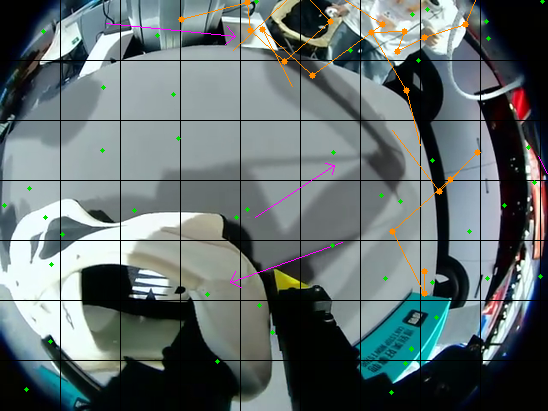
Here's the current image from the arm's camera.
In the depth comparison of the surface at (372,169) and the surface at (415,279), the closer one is the surface at (372,169).
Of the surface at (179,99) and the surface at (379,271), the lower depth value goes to the surface at (179,99).
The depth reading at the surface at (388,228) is 31.1 cm.
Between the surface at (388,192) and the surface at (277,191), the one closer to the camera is the surface at (277,191).
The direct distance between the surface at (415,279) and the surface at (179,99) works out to 67.9 cm.
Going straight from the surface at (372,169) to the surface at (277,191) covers 20.9 cm.
